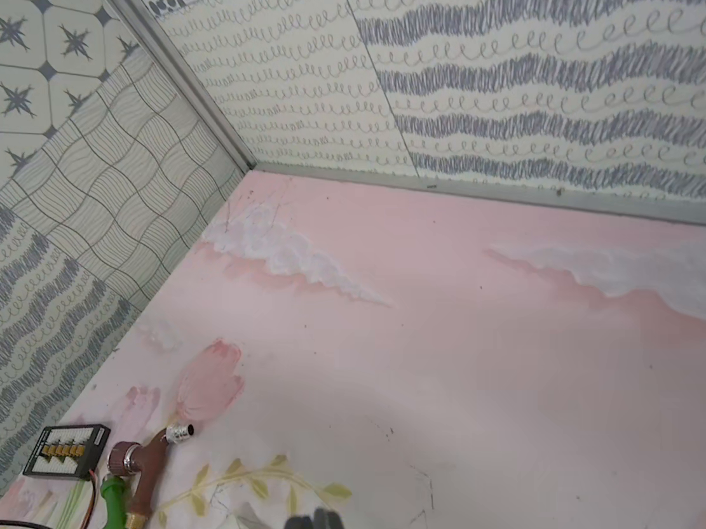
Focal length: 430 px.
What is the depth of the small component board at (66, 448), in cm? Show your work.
True size ~ 7.2 cm
Endpoints: (65, 477), (68, 425)
Size in the image = sqrt((68 - 65)**2 + (477 - 425)**2) = 52 px
Distance from the camera = focal length * true size / size in the image = 430 * 7.2 / 52 = 59.5 cm
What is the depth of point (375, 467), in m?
0.39
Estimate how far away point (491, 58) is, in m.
0.39
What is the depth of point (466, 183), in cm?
53.3
